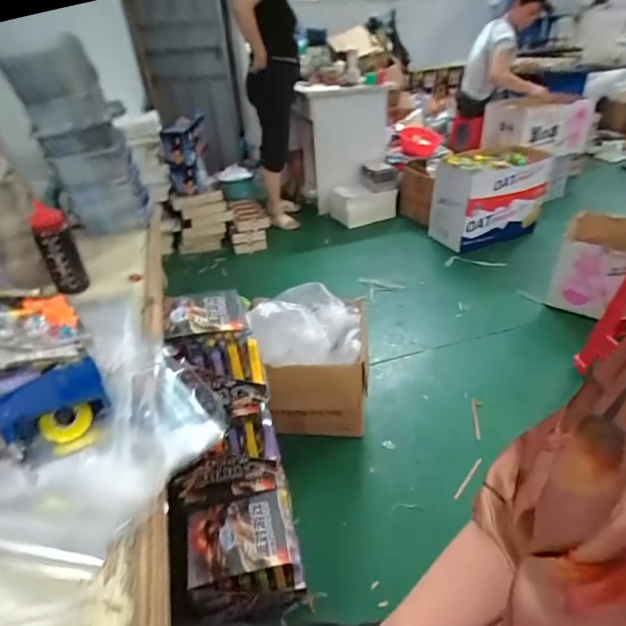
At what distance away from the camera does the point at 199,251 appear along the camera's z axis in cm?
238.6

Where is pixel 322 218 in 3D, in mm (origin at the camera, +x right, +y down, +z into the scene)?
(60, -598, 2736)

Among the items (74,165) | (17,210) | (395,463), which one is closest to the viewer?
(17,210)

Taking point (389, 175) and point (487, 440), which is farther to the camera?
point (389, 175)

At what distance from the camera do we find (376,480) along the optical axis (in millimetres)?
1197

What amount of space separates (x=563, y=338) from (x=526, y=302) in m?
0.199

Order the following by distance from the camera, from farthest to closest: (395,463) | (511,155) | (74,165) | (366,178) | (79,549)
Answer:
(366,178) > (511,155) > (395,463) > (74,165) > (79,549)

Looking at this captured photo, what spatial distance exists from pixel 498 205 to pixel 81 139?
1764mm

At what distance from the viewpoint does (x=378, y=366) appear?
5.096 feet

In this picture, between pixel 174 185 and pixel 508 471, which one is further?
pixel 174 185

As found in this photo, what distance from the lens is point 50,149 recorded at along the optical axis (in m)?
1.023

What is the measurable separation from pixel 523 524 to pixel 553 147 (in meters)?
2.456

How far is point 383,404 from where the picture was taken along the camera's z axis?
1375 millimetres

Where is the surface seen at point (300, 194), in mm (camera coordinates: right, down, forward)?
(-83, -786, 2850)

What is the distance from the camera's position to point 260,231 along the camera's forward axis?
7.897 feet

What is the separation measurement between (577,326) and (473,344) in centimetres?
41.3

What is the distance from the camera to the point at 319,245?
2.442 meters

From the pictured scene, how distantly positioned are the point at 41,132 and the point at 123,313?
21.08 inches

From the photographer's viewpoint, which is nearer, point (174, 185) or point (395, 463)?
point (395, 463)

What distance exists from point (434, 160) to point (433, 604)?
2.377m

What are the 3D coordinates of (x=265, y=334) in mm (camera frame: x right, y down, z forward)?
(-124, 57, 1123)

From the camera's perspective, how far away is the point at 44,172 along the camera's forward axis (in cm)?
106.4

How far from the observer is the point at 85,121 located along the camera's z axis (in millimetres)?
1030
